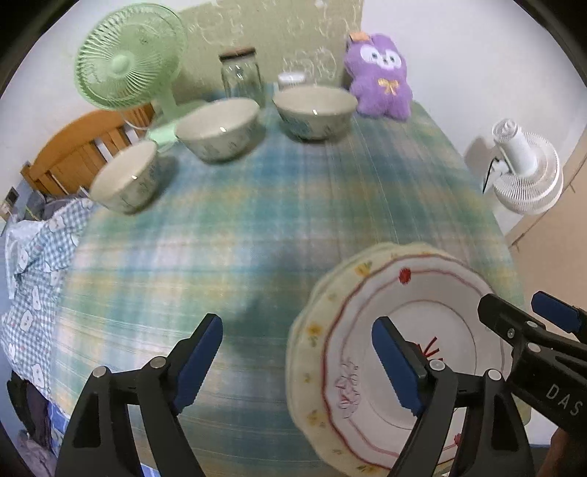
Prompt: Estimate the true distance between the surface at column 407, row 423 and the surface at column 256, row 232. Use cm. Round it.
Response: 24

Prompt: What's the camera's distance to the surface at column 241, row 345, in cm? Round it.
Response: 19

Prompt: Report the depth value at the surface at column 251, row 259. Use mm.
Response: 234

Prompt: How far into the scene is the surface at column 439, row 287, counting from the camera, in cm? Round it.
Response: 17

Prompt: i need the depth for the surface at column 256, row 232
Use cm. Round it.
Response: 25

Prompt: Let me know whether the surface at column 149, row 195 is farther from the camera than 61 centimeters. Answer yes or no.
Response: no

